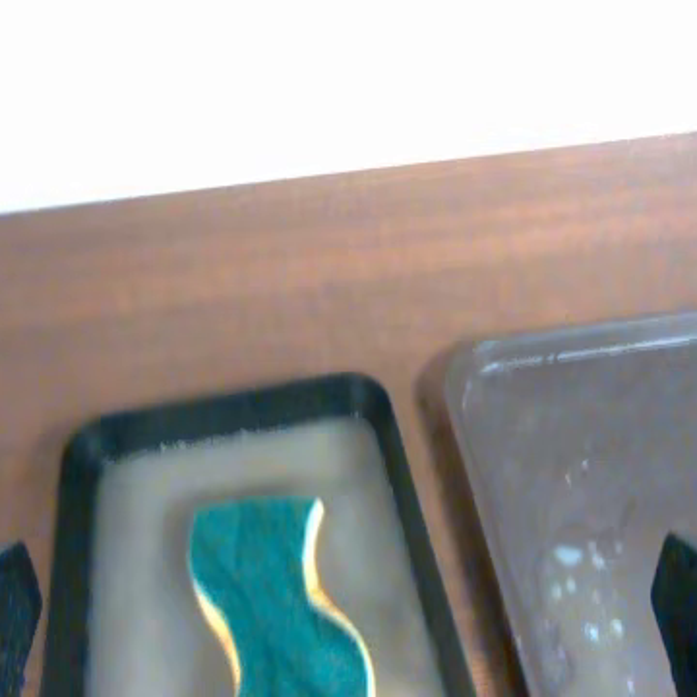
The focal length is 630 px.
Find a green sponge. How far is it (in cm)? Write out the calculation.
Pixel: (295, 647)
Opposite edges: (212, 625), (323, 591)
Apparent span = sqrt((323 - 212)^2 + (625 - 591)^2) = 116 px
True span ≈ 5.6 cm
Distance from the camera = focal length * true span / apparent span = 630 * 5.6 / 116 = 30.4 cm
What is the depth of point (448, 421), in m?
0.40
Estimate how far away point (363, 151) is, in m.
0.57
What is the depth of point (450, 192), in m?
0.55
